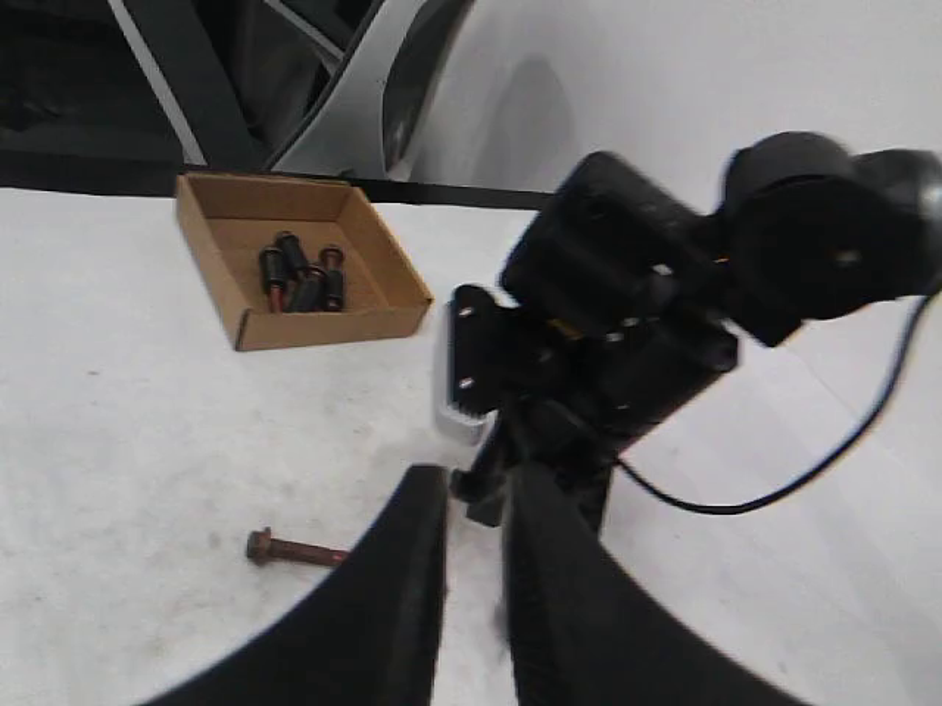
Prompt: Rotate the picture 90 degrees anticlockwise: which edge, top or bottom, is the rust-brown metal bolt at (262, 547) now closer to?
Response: bottom

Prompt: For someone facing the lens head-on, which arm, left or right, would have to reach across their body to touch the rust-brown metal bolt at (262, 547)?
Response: left

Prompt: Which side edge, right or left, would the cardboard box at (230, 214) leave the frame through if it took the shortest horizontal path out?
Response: left

